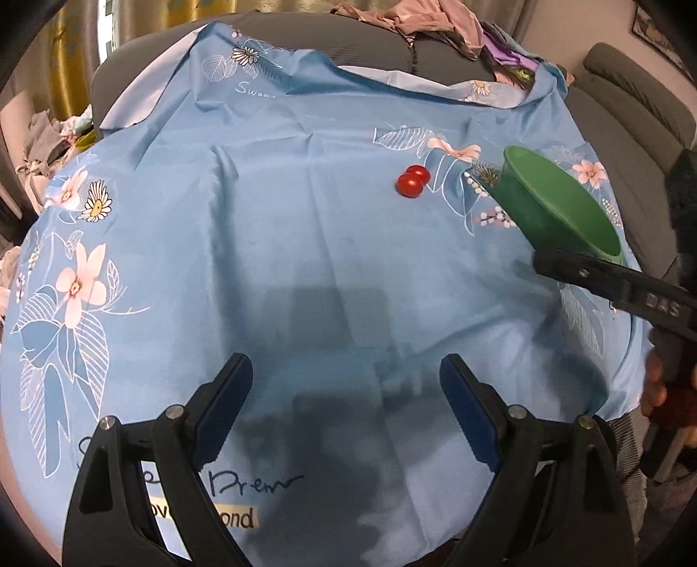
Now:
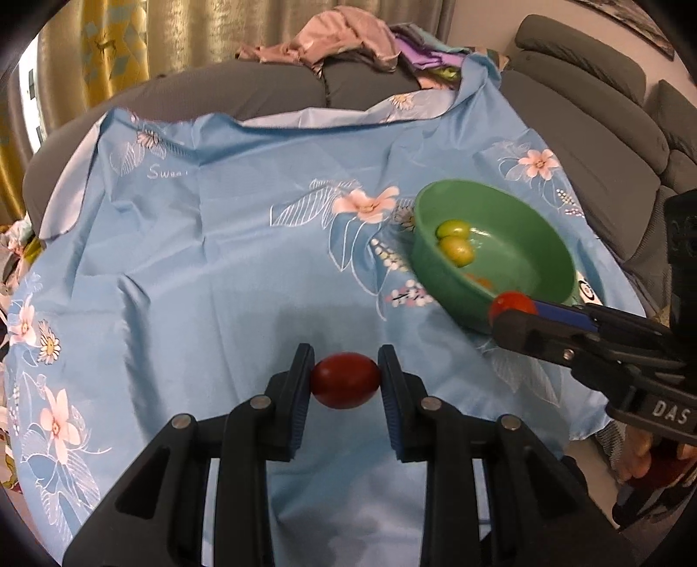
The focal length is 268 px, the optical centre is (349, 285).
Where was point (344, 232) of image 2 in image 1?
[439, 162]
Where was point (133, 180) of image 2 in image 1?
[222, 88]
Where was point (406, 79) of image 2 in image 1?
[484, 70]
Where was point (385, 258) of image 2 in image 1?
[476, 187]
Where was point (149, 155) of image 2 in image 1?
[241, 72]
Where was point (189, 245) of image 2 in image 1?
[294, 135]
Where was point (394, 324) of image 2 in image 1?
[481, 239]
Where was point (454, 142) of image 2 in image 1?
[519, 135]
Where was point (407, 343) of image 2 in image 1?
[493, 255]
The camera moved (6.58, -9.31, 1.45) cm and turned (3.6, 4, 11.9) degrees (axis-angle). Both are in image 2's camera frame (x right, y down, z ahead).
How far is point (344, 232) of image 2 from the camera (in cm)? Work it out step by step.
In image 1: (439, 162)
Lens distortion: too large to triangulate
Depth by eye ≈ 30.1 cm
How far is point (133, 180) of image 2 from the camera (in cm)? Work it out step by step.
In image 1: (222, 88)
Lens distortion: too large to triangulate
Depth by eye ≈ 34.8 cm
